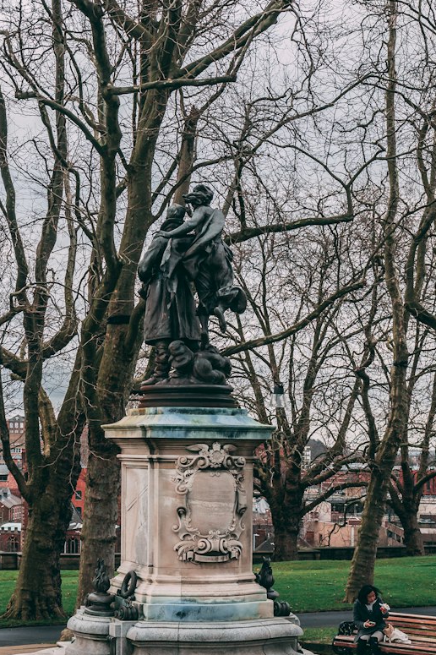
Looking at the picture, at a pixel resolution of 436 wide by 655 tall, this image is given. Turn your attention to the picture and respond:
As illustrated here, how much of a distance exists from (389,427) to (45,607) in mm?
7518

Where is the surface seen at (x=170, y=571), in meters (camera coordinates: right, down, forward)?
(-0.53, 2.68, 12.54)

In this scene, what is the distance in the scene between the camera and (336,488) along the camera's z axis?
3901 cm

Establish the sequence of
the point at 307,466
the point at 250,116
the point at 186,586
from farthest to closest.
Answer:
the point at 307,466 → the point at 250,116 → the point at 186,586

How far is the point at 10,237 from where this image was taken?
2034cm

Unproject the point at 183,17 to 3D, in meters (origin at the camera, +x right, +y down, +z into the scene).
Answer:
(-0.45, -4.08, 15.05)

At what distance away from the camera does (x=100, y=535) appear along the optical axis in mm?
17574

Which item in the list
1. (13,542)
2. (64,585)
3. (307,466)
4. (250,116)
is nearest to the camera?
(250,116)

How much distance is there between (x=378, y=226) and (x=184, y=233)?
37.7 ft

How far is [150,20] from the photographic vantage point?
16.2 m

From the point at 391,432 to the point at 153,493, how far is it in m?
10.8

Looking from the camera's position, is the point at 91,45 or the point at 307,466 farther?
the point at 307,466

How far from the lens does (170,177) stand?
19.5 meters

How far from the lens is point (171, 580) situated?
12427 mm

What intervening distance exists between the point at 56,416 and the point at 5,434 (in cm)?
108

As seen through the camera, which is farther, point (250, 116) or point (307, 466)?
point (307, 466)

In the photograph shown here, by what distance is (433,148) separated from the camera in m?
19.1

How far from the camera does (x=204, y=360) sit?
1323 cm

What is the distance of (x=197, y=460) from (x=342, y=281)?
53.5 feet

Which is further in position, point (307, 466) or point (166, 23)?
point (307, 466)

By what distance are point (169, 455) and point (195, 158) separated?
855 cm

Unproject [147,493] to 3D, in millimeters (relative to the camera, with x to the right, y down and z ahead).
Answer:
(-786, 1843, 12712)

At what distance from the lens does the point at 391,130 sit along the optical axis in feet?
69.7
